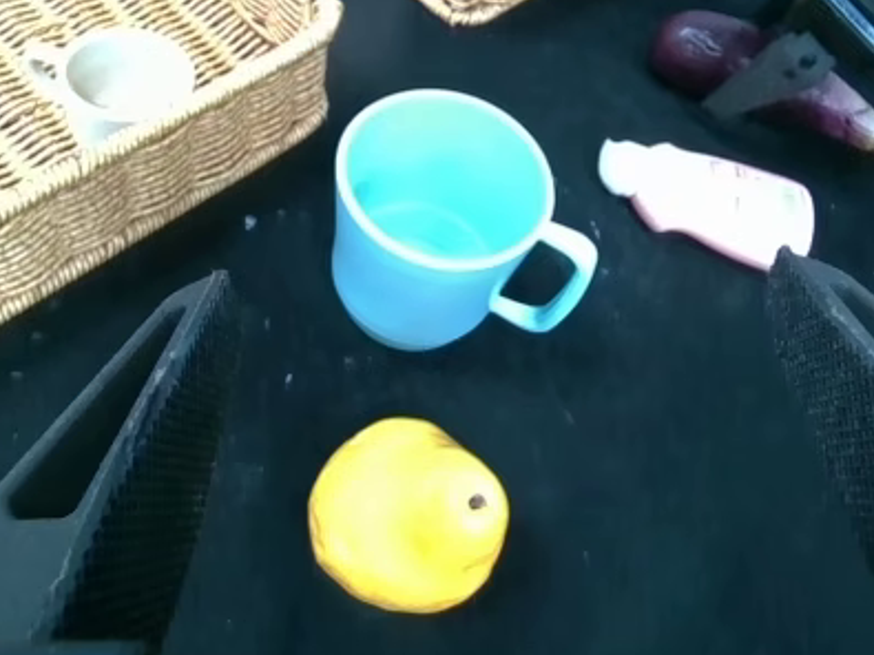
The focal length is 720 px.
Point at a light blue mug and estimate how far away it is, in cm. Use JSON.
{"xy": [441, 215], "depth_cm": 33.3}
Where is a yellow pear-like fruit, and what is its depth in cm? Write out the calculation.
Location: (408, 514)
Edges: (330, 460), (485, 582)
Span in pixels = √((485 - 330)² + (582 - 460)²) = 197 px
Real span ≈ 7.0 cm
Distance from the camera = focal length · real span / span in pixels = 720 · 7.0 / 197 = 25.6 cm
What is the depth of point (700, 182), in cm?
37.6
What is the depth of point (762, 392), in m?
0.36
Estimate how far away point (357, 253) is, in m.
0.27
